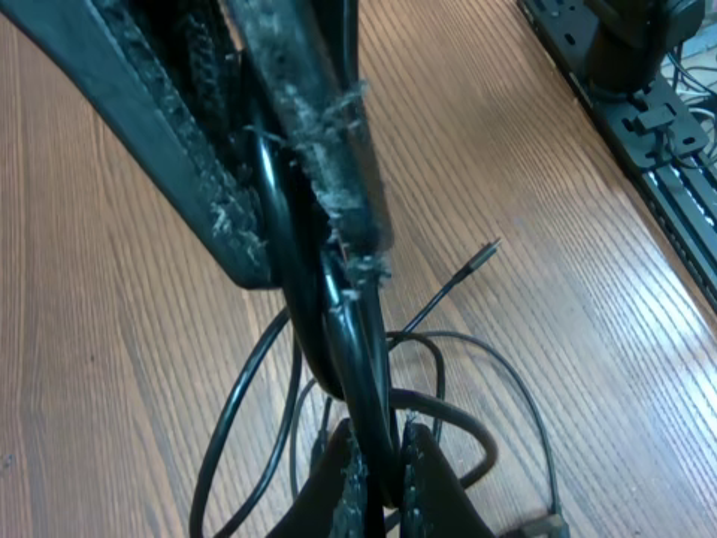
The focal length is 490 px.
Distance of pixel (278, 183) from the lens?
2.6 inches
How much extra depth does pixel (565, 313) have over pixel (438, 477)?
12.8 inches
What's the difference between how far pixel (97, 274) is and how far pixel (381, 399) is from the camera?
16.1 inches
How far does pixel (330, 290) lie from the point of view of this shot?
2.9 inches
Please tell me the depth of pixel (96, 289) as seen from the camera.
19.1 inches
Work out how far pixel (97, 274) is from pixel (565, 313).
17.3 inches
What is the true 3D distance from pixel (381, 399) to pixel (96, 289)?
18.8 inches
